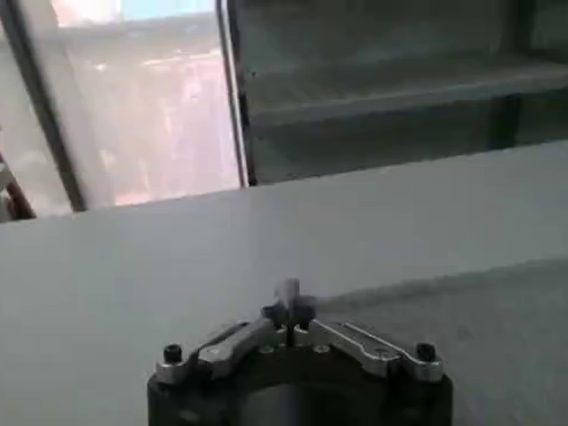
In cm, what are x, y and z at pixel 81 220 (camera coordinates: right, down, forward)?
(-19.8, 0.7, 36.1)

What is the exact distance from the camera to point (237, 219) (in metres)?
0.341

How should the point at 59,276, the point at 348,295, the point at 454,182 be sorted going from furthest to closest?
the point at 454,182 > the point at 59,276 > the point at 348,295

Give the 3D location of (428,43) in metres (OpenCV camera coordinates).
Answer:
(0.471, -0.554, 1.276)

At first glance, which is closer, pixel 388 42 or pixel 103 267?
pixel 103 267

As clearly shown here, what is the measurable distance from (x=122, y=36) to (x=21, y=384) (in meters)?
1.370

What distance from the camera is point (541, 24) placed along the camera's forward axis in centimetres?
121.2

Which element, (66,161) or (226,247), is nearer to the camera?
(226,247)

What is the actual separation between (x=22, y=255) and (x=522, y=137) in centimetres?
147.4

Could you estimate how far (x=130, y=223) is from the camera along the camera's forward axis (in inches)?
13.72

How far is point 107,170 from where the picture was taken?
1513 millimetres

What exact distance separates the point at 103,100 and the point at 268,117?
0.831 m

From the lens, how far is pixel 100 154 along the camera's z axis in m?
1.480

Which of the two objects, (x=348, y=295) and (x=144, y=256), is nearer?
(x=348, y=295)

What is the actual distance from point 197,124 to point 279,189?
116.7 cm

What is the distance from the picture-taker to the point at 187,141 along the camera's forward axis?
148.8cm

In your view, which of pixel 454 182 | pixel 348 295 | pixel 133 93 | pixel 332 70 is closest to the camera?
pixel 348 295

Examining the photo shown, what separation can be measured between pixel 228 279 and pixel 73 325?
0.343 feet

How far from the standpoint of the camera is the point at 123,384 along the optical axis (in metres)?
0.197

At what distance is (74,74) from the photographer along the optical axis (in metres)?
1.336

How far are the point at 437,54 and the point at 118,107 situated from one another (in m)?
1.143

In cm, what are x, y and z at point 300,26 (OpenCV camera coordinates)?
(4.8, -57.2, 117.7)

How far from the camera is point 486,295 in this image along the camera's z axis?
0.240 metres
